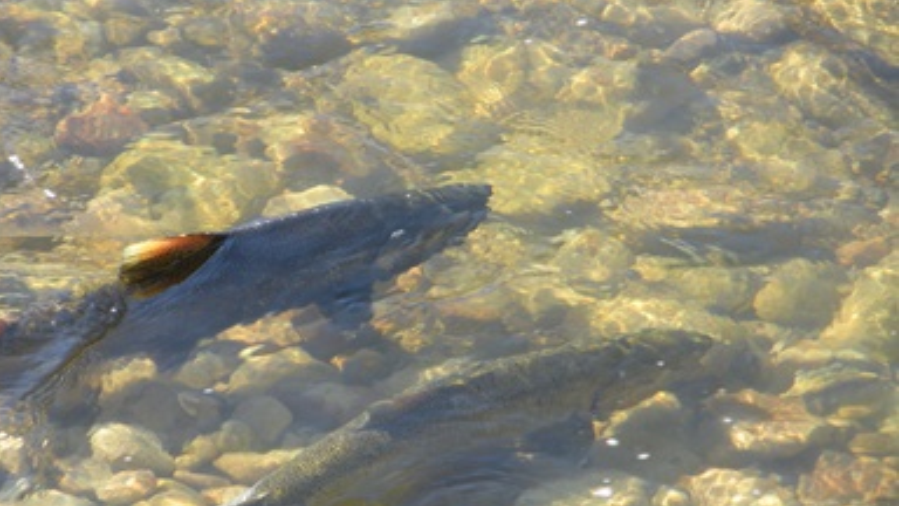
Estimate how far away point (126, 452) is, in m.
6.362
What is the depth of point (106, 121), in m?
6.953
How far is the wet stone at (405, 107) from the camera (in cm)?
699.4
